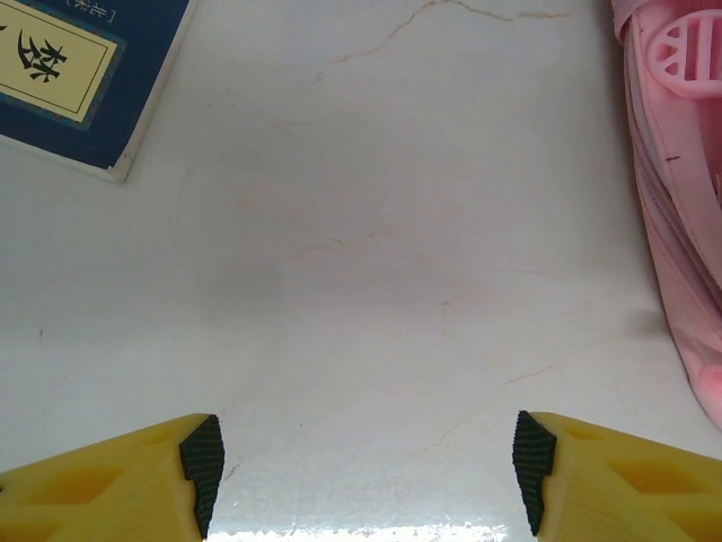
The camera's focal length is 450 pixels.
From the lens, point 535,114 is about 8 inches away.
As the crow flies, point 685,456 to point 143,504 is 3 inches.
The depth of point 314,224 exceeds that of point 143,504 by 4 inches.
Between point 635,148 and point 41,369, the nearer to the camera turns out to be point 41,369.
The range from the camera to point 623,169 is 8 inches.
